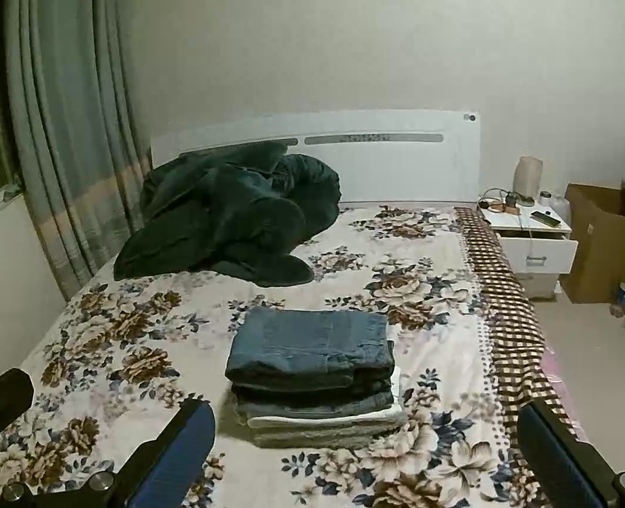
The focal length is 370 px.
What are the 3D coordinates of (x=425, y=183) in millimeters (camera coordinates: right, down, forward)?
(571, -372, 1802)

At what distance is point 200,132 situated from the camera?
1.939m

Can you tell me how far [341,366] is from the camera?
2.007 feet

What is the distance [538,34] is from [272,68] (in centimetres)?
140.2

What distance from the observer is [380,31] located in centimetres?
156.1

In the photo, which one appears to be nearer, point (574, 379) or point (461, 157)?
point (574, 379)

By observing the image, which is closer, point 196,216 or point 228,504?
point 228,504

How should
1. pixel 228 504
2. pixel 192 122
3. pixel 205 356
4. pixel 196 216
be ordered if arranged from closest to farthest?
1. pixel 228 504
2. pixel 205 356
3. pixel 196 216
4. pixel 192 122

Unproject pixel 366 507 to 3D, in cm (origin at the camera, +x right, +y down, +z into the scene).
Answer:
(8.5, 46.5, 55.0)

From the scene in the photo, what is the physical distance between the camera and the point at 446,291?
111.2 centimetres

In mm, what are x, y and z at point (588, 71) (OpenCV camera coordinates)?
(1433, -1078, 1384)

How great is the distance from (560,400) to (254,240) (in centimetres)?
110.5

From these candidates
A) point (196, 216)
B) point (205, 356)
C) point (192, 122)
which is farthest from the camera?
point (192, 122)

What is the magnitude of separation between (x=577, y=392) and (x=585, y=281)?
2.293 ft

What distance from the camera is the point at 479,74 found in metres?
1.559

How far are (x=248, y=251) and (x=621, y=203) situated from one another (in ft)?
7.137

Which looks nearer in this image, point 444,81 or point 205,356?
point 205,356

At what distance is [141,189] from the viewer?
2.007m

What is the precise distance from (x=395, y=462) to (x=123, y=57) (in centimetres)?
231.3

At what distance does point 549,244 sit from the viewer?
57.74 inches

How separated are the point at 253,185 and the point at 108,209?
3.263 feet

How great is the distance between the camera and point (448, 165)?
1.751 m

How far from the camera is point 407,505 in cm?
53.6
